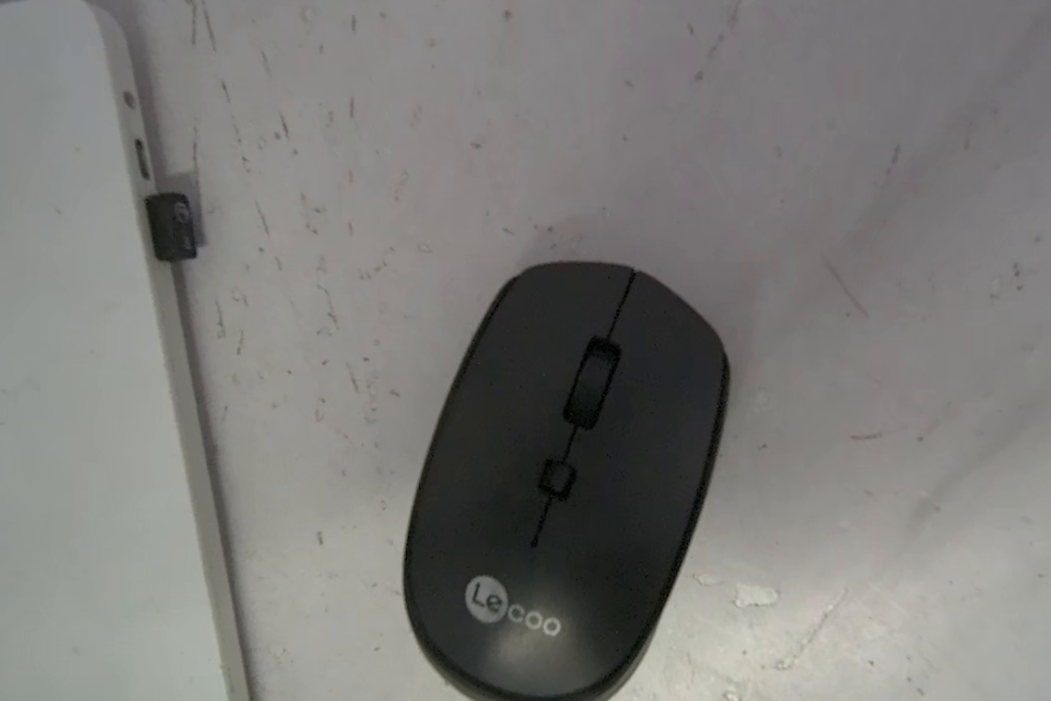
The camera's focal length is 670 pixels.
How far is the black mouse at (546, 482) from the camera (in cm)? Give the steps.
Actual size ≈ 5.6 cm
Endpoints: (432, 443), (692, 532)
Apparent size = sqrt((692 - 432)^2 + (532 - 443)^2) = 275 px
Distance from the camera = focal length * actual size / apparent size = 670 * 5.6 / 275 = 13.6 cm
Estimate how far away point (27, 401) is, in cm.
16.8
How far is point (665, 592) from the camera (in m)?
0.138
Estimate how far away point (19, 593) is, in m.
0.175
